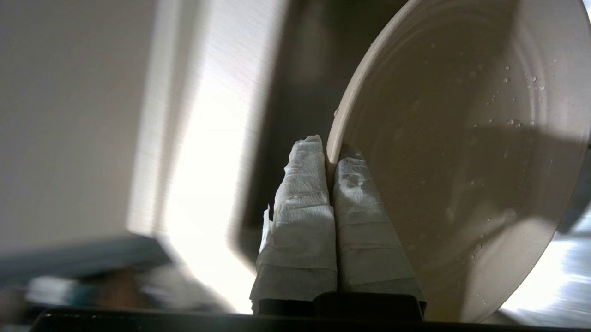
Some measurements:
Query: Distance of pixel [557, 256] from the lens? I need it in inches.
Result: 12.3 in.
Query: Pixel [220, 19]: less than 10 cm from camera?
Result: No.
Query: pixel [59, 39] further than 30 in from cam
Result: No.
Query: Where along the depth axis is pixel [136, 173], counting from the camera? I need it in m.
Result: 0.437 m.
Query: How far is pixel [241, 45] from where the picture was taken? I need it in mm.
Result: 314 mm.
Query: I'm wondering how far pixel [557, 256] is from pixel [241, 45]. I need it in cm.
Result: 40.2 cm.
